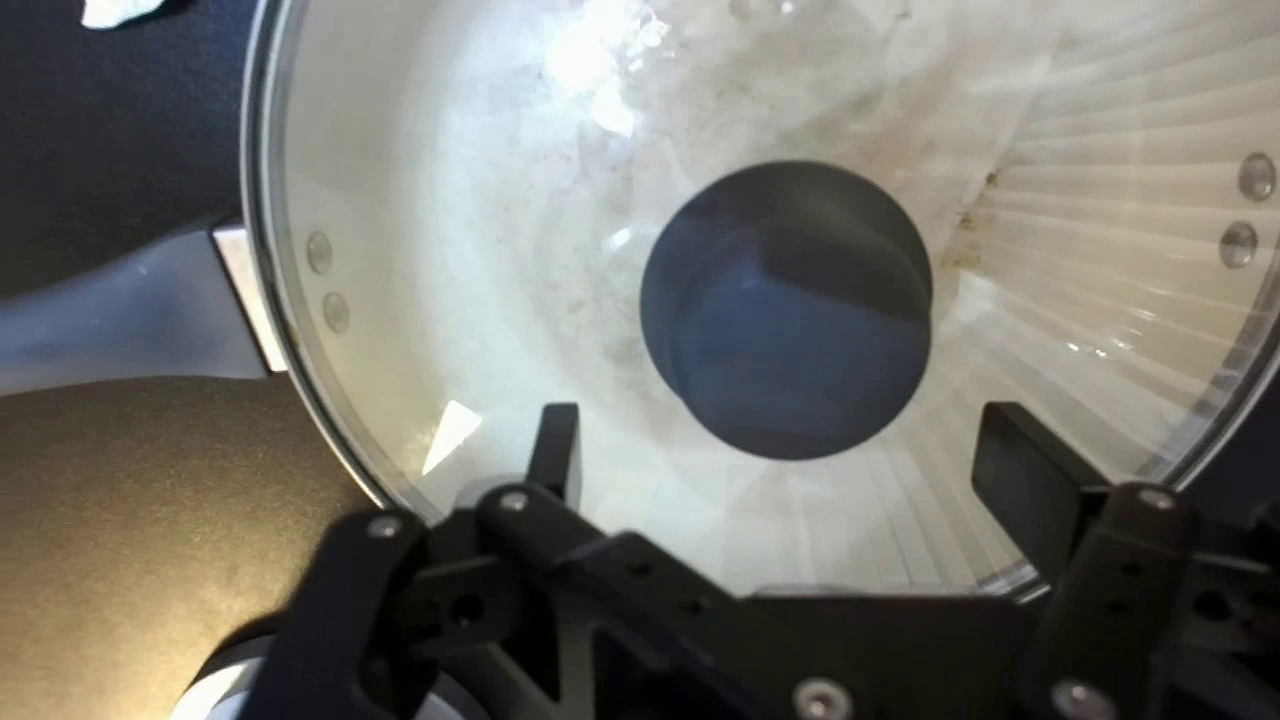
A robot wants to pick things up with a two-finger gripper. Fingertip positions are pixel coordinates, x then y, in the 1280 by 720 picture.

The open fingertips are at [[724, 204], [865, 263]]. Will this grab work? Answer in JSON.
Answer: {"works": false, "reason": "too_narrow"}

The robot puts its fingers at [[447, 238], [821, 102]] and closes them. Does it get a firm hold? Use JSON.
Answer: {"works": false, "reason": "slips"}

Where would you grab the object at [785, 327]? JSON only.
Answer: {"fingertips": [[603, 353], [957, 205]]}

